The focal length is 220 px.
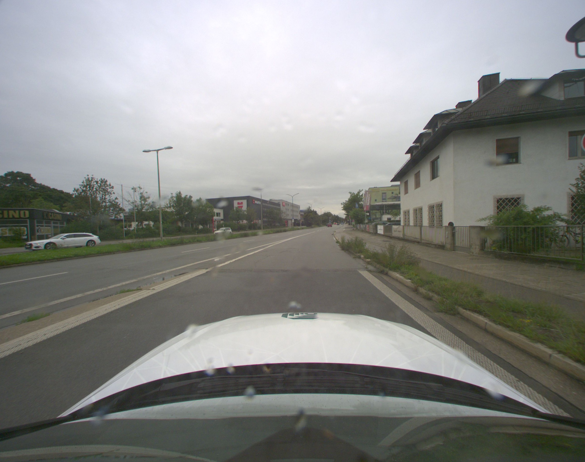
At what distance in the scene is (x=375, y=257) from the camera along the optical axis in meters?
8.00

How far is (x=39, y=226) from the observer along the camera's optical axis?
27881 millimetres

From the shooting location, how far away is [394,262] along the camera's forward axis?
737cm

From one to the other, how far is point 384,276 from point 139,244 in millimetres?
16826

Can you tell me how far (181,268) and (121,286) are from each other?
7.91 feet

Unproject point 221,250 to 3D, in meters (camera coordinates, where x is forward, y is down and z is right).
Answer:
(14.74, 1.41, -5.04)

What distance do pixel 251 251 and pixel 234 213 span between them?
54.5 m

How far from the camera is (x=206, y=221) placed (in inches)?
2070

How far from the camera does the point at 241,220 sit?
67857 millimetres

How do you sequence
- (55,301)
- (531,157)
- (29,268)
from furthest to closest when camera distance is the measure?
(531,157) > (29,268) > (55,301)

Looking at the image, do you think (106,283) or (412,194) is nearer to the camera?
(106,283)

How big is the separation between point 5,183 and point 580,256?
123m

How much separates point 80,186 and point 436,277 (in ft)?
130

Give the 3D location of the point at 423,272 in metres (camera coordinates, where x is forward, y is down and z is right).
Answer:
(5.74, 1.11, 3.32)

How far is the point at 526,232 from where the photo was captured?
732cm

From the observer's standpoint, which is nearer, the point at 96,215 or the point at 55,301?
the point at 55,301

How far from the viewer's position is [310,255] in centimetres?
1188

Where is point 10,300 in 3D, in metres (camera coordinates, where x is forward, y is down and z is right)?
(5.24, 1.68, -6.85)

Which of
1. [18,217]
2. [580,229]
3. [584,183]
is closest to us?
[584,183]

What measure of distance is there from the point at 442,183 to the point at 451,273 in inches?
411

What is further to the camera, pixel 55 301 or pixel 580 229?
pixel 580 229

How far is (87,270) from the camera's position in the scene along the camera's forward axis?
341 inches

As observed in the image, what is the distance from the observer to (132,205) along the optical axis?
122 feet
